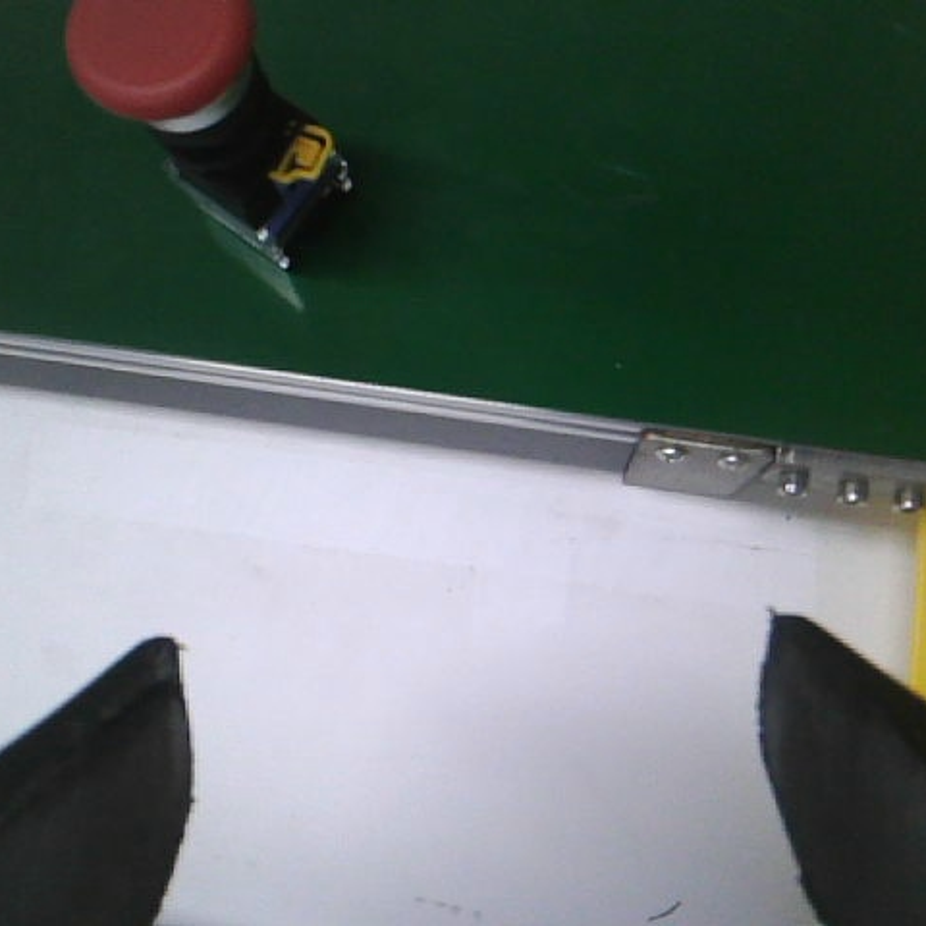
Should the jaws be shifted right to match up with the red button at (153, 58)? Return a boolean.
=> false
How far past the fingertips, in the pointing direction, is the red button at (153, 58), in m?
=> 0.098 metres from the fingertips.
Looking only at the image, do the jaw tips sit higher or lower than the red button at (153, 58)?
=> In the image, the jaw tips appear lower than the red button at (153, 58).
